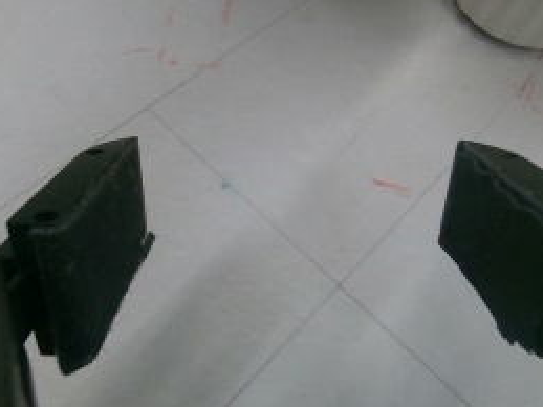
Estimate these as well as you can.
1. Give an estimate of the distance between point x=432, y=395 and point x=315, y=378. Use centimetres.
I'd say 3.4 cm.
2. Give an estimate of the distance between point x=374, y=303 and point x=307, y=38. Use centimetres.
I'd say 11.2 cm.
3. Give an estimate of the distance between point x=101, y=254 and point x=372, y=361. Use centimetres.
I'd say 8.6 cm.
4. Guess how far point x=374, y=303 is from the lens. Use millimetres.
It's about 141 mm away.
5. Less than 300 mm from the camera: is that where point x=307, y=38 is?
Yes.
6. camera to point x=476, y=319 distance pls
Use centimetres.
Approximately 14.1 cm.
